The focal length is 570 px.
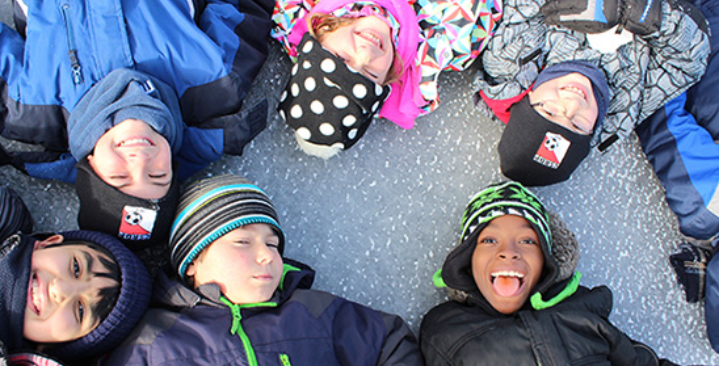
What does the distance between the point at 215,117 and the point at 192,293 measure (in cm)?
35

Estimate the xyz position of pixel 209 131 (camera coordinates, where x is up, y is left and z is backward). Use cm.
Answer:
(10, 29, -111)

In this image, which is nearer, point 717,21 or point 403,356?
point 403,356

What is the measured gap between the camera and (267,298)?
1022 mm

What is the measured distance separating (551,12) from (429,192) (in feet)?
1.66

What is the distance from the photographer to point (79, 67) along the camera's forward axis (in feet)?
3.44

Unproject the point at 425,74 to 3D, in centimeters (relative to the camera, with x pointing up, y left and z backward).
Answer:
(25, -15, -132)

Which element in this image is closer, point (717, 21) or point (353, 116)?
point (353, 116)

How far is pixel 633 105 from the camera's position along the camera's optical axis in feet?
4.49

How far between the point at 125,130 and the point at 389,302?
658 mm

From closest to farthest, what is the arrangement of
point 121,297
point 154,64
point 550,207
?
point 121,297
point 154,64
point 550,207

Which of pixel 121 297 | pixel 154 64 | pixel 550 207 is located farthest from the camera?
pixel 550 207

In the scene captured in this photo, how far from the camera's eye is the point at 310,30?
4.06 ft

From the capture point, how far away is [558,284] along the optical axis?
123cm

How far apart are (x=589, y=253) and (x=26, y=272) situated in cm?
122

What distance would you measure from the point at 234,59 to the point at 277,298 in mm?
490

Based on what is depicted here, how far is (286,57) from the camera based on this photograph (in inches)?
52.7

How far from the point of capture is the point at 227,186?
3.51 feet

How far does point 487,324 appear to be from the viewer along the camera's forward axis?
3.82ft

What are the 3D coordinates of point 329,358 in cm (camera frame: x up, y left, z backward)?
(-32, 5, -105)

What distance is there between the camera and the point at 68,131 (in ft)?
3.38

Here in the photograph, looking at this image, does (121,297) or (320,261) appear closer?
(121,297)

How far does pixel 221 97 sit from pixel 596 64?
862mm
